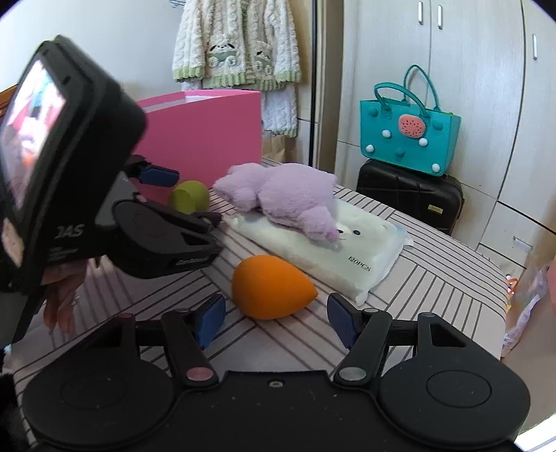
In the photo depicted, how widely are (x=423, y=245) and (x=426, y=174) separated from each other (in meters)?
0.611

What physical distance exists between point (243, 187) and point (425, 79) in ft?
2.827

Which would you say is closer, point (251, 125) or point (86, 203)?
point (86, 203)

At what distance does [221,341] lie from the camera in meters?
0.146

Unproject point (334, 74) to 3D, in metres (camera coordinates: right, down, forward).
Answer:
(0.285, -0.802, 1.035)

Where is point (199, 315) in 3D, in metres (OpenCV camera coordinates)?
(-0.029, 0.029, 0.096)

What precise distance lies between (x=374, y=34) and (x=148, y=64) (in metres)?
1.222

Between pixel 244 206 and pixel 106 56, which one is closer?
pixel 244 206

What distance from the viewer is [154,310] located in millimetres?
162

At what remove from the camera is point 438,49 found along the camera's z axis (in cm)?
54.9

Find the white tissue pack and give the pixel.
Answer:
[334,250]

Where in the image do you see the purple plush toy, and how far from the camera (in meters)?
[281, 198], 0.195 meters

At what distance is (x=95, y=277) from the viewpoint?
18.2 cm

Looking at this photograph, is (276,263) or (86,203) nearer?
(86,203)

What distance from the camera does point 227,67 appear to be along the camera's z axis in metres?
0.856

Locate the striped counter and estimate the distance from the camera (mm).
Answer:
(434, 271), 193 mm

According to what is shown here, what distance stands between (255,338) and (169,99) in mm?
424

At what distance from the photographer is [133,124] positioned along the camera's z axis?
6.7 centimetres

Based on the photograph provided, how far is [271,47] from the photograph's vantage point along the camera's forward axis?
0.917 metres

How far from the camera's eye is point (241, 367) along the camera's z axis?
0.436 ft

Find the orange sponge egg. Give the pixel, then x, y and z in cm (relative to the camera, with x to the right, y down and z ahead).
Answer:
(273,292), at (-0.1, 2.8, 14.0)
